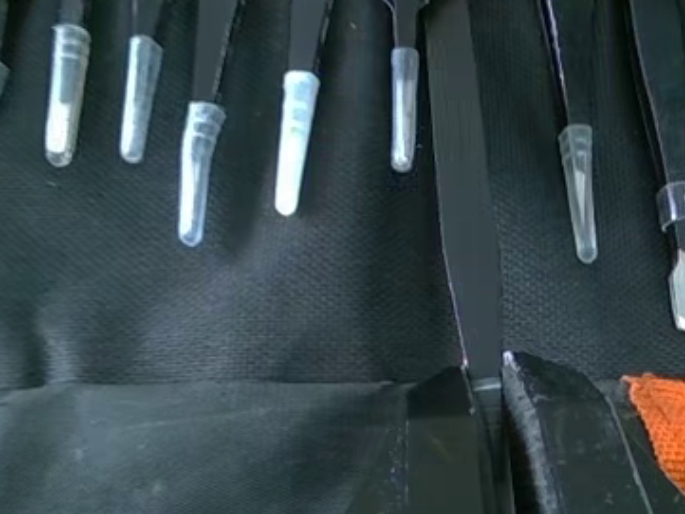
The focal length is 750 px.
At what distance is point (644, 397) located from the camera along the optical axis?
11.1 centimetres

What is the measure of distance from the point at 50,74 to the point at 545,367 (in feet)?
0.345

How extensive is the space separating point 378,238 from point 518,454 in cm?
5.7

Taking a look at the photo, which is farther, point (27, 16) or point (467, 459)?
point (27, 16)

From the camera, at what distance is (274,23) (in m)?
0.143

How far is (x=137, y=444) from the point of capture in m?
0.109

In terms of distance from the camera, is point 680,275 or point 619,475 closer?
point 619,475

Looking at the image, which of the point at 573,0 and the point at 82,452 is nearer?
the point at 82,452

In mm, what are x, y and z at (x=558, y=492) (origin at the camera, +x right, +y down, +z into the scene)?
(19, 20, 62)

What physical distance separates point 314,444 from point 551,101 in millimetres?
77

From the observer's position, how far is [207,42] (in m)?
0.141

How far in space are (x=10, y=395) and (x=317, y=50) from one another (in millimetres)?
78

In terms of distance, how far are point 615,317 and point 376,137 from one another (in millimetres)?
53

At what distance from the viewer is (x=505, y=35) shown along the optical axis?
0.470ft

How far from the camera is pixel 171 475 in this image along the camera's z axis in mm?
107

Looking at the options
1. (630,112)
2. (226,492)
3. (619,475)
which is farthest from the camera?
(630,112)

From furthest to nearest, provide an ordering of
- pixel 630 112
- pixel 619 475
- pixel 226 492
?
pixel 630 112 → pixel 226 492 → pixel 619 475

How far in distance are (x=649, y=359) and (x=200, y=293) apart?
7.6 centimetres

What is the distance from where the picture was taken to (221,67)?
0.139 metres

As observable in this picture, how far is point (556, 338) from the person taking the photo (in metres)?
0.120

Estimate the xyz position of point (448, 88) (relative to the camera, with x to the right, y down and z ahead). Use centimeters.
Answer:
(2.0, -3.1, 13.7)

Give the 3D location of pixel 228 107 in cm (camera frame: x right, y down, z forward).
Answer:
(-2.0, -2.7, 13.9)

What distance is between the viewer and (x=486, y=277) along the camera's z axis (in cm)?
12.1
